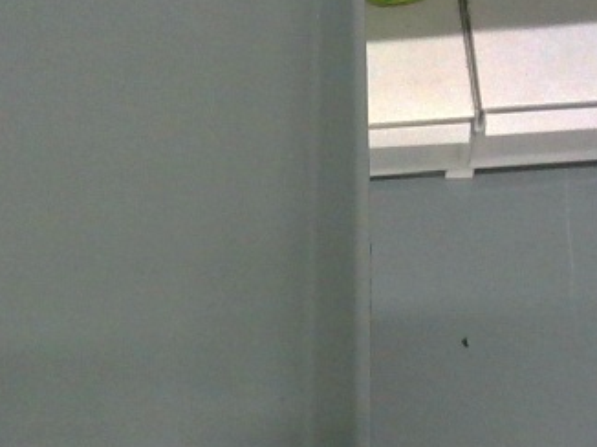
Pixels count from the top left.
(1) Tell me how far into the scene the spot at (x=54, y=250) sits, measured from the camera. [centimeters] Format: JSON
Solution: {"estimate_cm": 13}
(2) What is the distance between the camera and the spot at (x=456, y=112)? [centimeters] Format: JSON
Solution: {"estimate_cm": 97}
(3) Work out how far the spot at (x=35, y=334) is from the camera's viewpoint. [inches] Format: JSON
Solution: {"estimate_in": 5}
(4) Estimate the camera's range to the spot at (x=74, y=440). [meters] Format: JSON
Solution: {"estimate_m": 0.11}
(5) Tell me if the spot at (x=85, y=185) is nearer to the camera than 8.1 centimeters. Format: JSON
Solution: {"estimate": false}
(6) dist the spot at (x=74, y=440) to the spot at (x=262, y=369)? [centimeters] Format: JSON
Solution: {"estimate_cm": 3}
